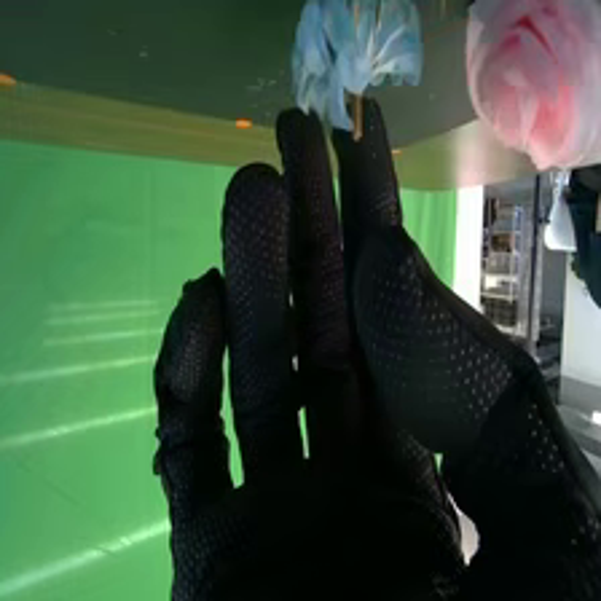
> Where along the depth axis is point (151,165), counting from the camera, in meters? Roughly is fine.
Close to 0.35 meters.
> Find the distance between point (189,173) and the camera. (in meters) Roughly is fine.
0.37 meters, roughly.
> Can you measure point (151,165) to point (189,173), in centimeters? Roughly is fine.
It comes to 4 centimeters.
